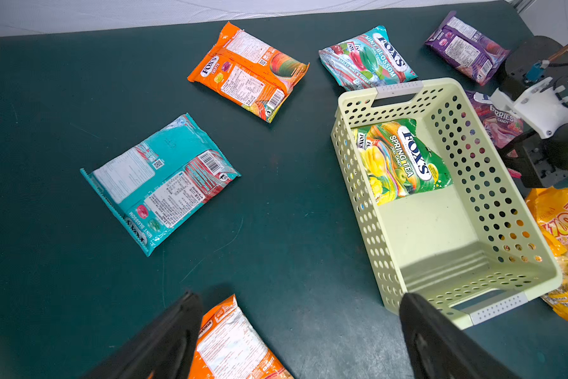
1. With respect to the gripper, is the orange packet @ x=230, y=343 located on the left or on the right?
left
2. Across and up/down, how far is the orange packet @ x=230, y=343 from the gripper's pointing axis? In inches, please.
left: 3.2, down: 6.7
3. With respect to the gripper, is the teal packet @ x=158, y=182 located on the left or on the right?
left
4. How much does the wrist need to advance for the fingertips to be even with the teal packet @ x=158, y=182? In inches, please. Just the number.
7.7
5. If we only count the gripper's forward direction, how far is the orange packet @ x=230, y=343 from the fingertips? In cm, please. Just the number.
7.8
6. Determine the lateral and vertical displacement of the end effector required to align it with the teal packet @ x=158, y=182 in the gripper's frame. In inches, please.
left: 7.5, down: 1.5
